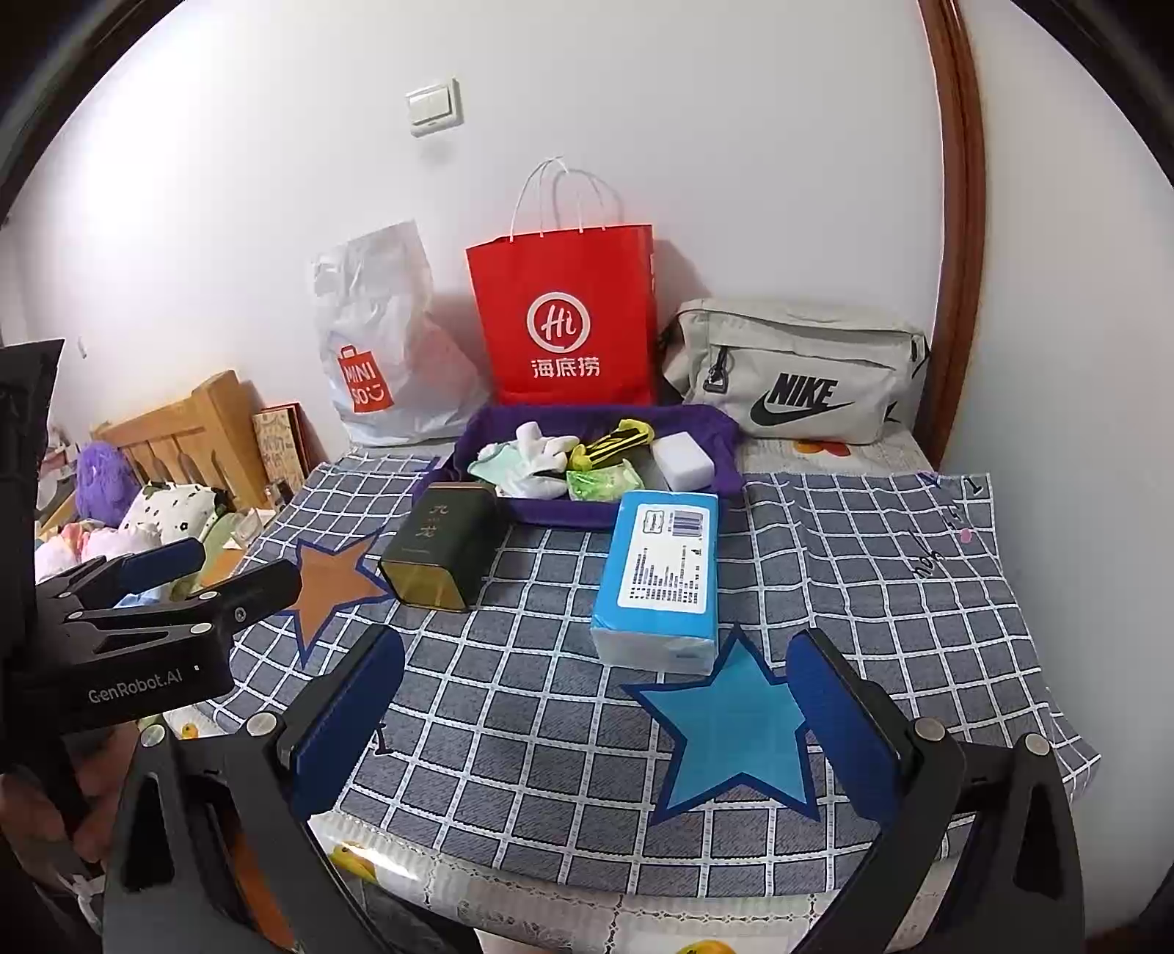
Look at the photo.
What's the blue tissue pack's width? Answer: My estimate is 8.7 cm.
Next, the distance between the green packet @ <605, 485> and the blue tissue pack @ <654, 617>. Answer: Around 19.5 cm, point to point.
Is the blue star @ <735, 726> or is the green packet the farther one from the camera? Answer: The green packet is deeper.
